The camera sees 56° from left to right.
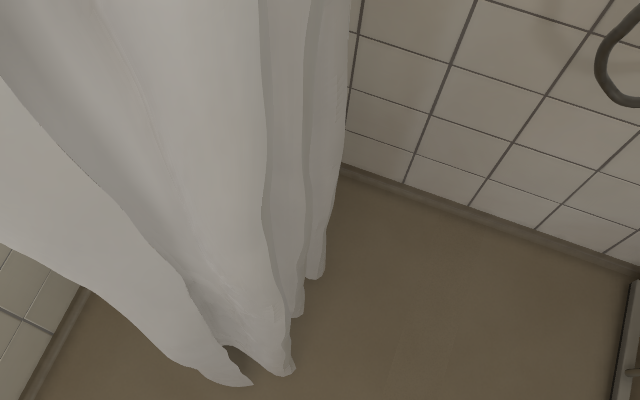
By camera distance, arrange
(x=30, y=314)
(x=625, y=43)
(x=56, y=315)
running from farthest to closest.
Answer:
1. (x=56, y=315)
2. (x=30, y=314)
3. (x=625, y=43)

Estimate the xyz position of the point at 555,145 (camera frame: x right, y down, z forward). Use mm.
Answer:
(395, -91, 1018)

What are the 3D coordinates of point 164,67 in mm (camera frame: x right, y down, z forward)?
(-62, -53, 243)

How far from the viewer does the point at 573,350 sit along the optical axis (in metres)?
1.24

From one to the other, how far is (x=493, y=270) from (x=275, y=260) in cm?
87.9

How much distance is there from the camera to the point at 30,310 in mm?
1068

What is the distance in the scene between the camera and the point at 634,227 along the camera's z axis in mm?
1158

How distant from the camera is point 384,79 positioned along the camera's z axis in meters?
1.03

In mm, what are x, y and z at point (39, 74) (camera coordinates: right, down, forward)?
(-148, -66, 321)

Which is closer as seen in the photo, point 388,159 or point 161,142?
point 161,142

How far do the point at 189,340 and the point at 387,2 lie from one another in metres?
0.53

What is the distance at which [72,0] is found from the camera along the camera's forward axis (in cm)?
26.3

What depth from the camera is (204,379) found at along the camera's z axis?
119.3 centimetres

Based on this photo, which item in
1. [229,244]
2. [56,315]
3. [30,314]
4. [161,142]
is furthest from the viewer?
[56,315]

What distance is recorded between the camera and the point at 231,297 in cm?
62.5

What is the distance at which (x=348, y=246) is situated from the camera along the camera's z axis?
1.31 m

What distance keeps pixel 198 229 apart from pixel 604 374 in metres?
1.09

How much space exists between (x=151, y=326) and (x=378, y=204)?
2.707 feet

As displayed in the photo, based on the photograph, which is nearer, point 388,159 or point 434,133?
point 434,133

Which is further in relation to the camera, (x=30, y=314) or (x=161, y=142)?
(x=30, y=314)

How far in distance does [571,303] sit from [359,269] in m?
0.45

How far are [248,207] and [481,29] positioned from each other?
0.59m

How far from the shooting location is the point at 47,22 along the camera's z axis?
0.932 ft
